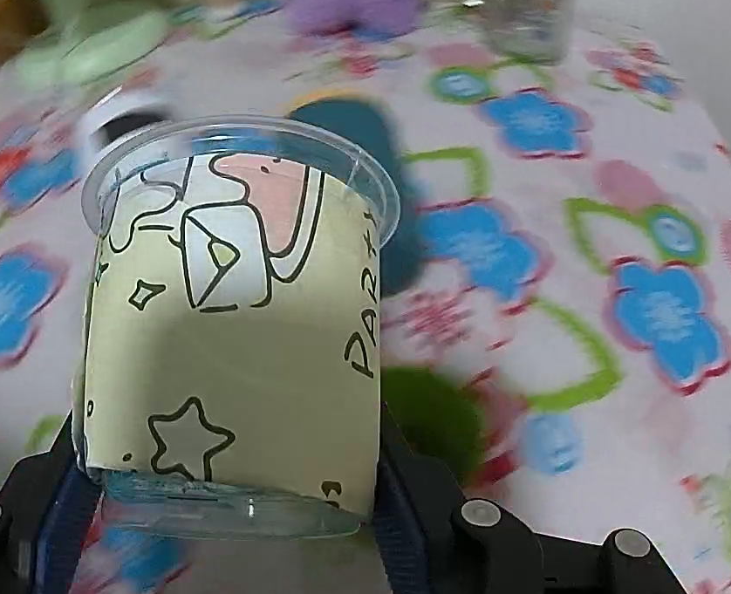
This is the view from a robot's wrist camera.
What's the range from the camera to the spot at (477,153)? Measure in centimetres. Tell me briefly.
The distance between the lens and the spot at (477,153) is 33.2 centimetres.
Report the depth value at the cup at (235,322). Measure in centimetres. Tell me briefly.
The camera is separated from the cup at (235,322) by 8.5 centimetres.
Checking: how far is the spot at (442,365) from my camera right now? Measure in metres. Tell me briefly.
In this image, the depth of the spot at (442,365) is roughly 0.236 metres.
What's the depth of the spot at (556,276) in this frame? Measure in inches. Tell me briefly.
The depth of the spot at (556,276) is 10.5 inches.
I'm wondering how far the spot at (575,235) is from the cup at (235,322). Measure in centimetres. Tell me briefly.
As the crow flies, the cup at (235,322) to the spot at (575,235) is 24.8 centimetres.
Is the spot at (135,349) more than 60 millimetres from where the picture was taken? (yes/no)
yes
